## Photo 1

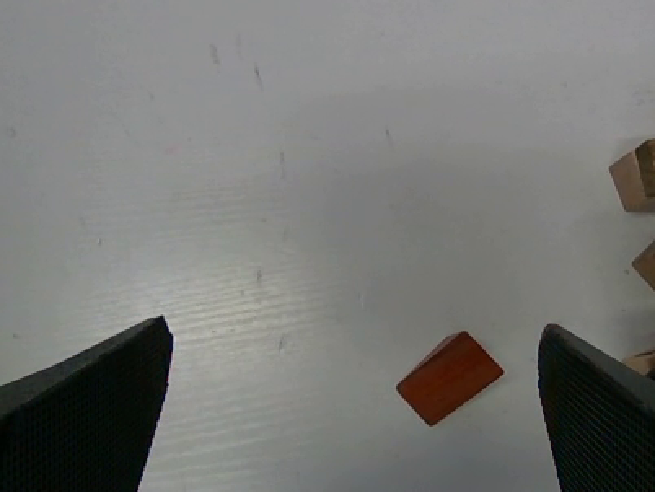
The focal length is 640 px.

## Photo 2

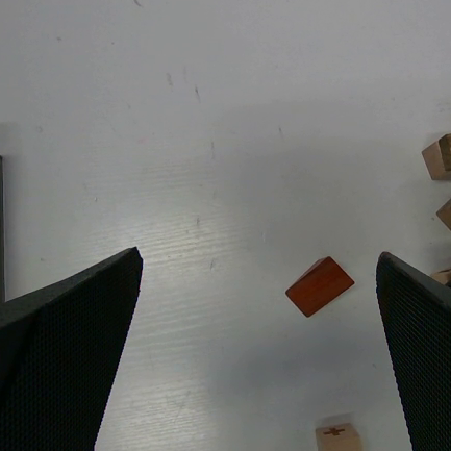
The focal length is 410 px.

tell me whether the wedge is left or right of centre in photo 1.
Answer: Right.
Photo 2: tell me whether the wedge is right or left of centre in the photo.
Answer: Right.
